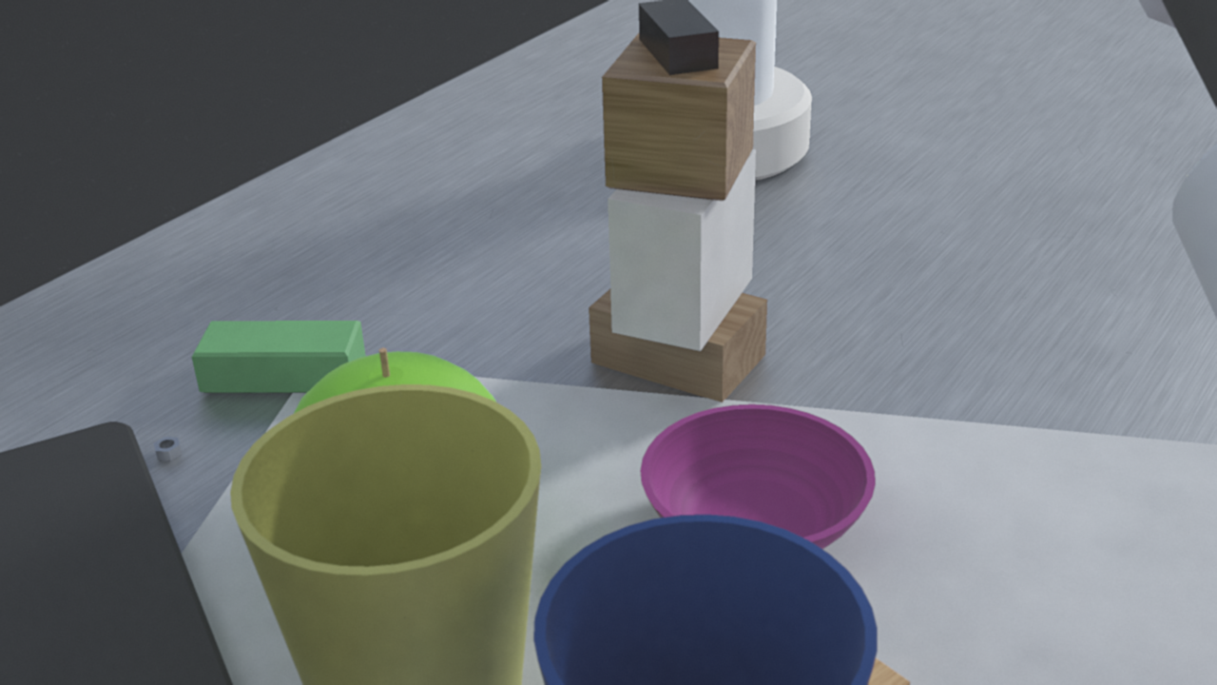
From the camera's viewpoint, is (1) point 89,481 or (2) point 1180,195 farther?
(1) point 89,481

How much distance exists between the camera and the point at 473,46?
3102 millimetres

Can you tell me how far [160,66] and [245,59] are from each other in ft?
0.605

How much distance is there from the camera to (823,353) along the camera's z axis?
608 millimetres

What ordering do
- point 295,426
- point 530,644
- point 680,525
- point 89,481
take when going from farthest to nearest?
1. point 89,481
2. point 530,644
3. point 295,426
4. point 680,525

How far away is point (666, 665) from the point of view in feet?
1.291

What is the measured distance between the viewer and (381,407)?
417 mm

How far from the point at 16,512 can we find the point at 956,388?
0.371 metres

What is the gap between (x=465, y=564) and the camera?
1.167 feet

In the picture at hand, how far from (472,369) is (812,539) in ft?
0.647

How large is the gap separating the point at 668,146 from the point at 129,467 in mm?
239

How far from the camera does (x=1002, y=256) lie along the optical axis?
26.62 inches

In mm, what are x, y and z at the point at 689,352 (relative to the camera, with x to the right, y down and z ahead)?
(33, 4, 574)

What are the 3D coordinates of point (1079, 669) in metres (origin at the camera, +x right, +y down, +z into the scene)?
(0.151, 0.105, 0.446)

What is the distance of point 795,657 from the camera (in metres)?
0.379

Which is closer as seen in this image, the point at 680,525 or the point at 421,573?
the point at 421,573

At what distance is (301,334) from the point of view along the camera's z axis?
0.594 meters
